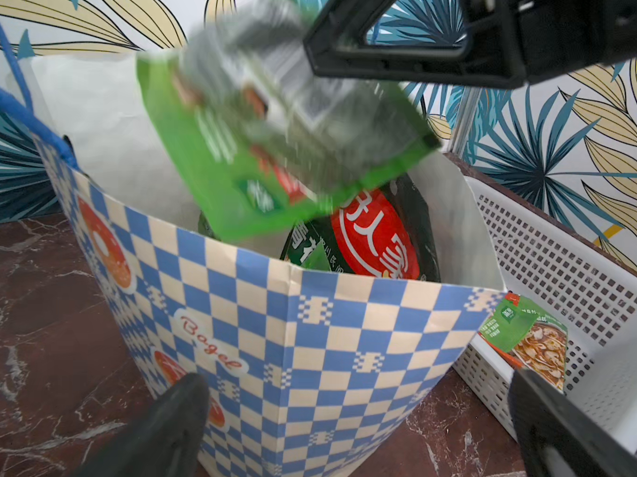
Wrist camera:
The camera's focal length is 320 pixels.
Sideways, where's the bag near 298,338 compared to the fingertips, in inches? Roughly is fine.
1 inch left.

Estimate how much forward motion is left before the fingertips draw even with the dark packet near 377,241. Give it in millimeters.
118 millimeters.

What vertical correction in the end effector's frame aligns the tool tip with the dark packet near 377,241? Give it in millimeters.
You'd move 30 millimeters down.

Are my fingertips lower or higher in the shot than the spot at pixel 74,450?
In the shot, the fingertips appear higher than the spot at pixel 74,450.

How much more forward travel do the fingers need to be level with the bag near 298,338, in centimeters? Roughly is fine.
2 centimeters.

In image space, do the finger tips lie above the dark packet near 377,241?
No.

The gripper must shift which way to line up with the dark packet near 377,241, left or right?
Right.

